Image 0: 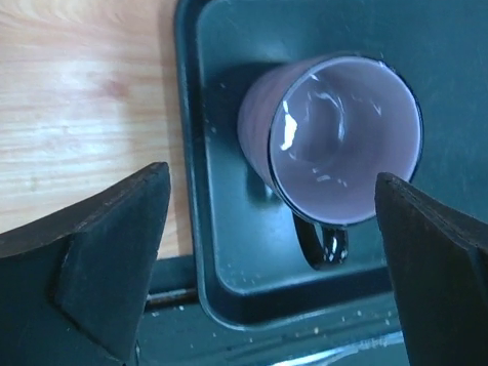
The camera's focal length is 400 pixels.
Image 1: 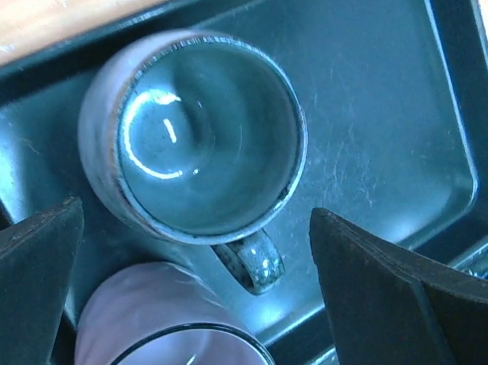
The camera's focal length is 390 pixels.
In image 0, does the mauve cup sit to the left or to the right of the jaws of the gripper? Right.
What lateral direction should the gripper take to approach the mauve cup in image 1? Left.
